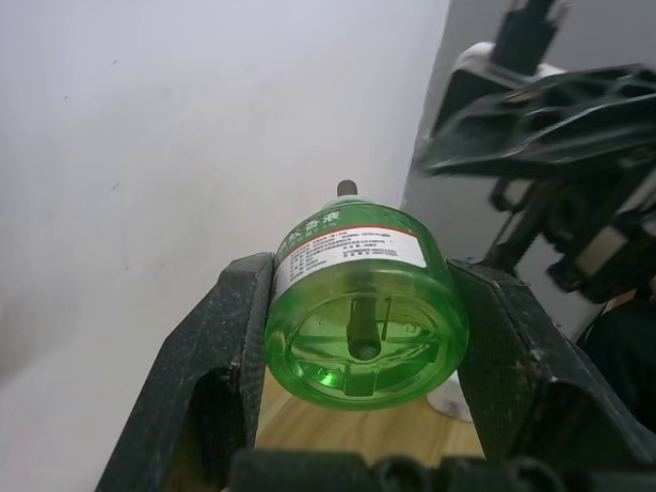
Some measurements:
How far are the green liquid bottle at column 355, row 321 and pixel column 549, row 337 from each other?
34 millimeters

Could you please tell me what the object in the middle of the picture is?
A green bottle

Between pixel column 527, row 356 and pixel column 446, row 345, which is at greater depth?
pixel column 446, row 345

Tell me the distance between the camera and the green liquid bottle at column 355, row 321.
83 millimeters

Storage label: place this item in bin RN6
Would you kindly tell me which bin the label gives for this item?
RN6

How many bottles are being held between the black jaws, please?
One

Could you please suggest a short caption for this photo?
Gripper holding a green bottle

